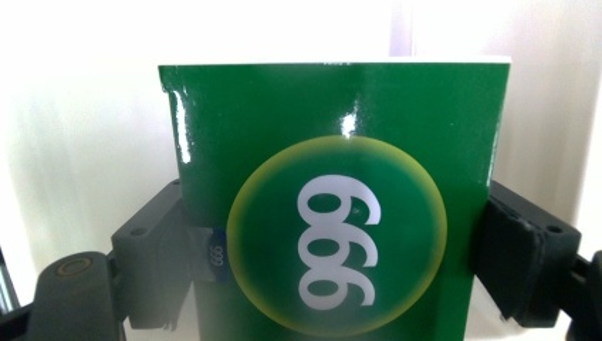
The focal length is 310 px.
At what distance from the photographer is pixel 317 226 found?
0.076m

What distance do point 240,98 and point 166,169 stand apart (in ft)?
0.570

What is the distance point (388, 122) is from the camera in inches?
2.73

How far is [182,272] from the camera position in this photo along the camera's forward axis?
79 millimetres

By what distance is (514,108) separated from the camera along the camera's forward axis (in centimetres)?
20.2

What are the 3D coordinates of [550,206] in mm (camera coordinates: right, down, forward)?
(177, 26, 217)

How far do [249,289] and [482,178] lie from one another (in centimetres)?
6.5

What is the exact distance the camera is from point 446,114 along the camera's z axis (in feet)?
0.226

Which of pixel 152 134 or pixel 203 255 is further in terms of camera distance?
pixel 152 134

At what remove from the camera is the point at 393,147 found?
71 millimetres

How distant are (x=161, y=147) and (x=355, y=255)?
183 mm

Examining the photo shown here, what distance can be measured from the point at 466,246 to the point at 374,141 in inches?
1.49

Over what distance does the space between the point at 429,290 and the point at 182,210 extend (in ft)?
0.222

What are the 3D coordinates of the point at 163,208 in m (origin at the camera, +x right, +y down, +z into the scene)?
(-0.034, 0.009, 0.076)

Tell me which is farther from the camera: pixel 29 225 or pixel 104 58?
pixel 29 225

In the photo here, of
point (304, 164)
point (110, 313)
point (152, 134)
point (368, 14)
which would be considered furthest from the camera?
point (152, 134)

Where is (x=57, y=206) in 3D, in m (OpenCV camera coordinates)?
(-0.183, 0.028, 0.231)

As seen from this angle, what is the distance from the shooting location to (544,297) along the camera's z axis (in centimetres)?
6.7

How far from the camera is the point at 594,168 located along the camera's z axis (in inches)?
8.27

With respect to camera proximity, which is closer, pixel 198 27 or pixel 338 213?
pixel 338 213

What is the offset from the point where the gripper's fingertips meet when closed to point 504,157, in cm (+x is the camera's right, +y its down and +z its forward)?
(13.1, -1.6, 9.7)

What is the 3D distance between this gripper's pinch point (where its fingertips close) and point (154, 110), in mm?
155

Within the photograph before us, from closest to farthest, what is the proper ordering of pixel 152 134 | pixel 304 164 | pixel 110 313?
pixel 110 313 < pixel 304 164 < pixel 152 134

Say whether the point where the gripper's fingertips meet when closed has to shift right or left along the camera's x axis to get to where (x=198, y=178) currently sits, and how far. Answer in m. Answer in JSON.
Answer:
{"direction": "left", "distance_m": 0.034}

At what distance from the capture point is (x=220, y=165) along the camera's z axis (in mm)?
74

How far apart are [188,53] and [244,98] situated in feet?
0.516

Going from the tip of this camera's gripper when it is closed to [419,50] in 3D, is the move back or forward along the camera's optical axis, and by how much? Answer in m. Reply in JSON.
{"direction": "forward", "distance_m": 0.082}
